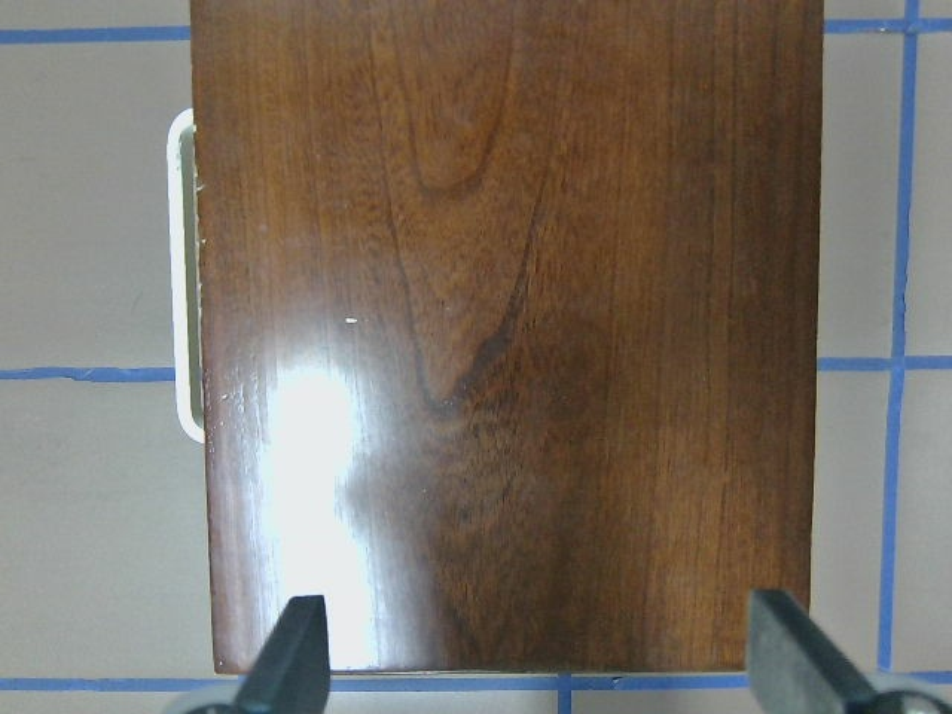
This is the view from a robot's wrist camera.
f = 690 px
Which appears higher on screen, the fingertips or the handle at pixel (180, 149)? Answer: The handle at pixel (180, 149).
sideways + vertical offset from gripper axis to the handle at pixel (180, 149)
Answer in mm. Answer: Left: 166 mm / up: 142 mm.
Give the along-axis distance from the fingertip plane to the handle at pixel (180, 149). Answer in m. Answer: 0.207 m.
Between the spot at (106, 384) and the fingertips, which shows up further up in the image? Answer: The spot at (106, 384).
